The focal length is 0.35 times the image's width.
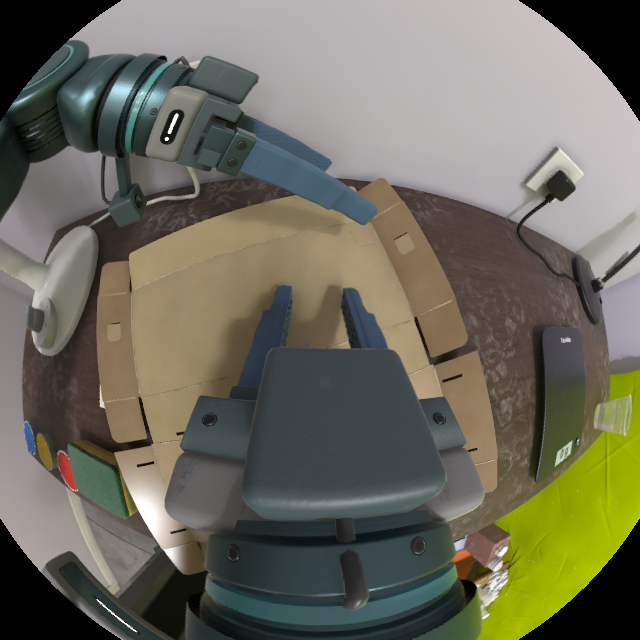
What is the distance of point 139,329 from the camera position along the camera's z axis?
179 mm

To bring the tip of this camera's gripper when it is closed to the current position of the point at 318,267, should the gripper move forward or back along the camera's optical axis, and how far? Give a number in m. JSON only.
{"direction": "forward", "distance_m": 0.038}

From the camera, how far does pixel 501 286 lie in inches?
8.72

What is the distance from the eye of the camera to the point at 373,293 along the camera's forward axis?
202 millimetres

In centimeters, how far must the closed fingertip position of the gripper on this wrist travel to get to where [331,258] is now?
6.0

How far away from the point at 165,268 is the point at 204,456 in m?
0.219

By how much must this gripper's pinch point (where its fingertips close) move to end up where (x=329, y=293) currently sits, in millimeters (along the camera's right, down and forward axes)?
(11, -6, 32)

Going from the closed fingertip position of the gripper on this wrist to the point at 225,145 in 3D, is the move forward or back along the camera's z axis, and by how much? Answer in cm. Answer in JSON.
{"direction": "back", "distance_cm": 9.4}

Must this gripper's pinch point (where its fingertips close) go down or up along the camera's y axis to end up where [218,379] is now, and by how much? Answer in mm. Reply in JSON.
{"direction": "down", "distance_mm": 67}

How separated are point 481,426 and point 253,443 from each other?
0.220 meters

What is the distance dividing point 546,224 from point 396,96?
0.369m

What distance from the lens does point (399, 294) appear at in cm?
20.4

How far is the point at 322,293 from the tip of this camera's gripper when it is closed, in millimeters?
32

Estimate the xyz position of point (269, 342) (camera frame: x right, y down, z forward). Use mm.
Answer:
(-23, 10, 102)

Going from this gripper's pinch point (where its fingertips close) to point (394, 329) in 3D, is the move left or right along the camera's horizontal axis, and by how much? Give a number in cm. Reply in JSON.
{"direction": "right", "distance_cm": 6.8}

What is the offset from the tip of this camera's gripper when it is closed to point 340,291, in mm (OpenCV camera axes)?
(20, -8, 33)

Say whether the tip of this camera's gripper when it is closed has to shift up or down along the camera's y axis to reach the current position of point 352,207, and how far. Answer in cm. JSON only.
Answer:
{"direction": "up", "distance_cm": 5.6}

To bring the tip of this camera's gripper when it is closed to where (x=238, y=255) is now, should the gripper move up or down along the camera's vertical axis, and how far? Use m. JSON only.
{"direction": "up", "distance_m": 0.045}

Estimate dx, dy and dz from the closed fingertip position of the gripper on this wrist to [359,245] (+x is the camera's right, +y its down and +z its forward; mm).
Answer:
(41, -57, 47)

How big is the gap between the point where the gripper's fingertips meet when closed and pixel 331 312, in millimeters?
32
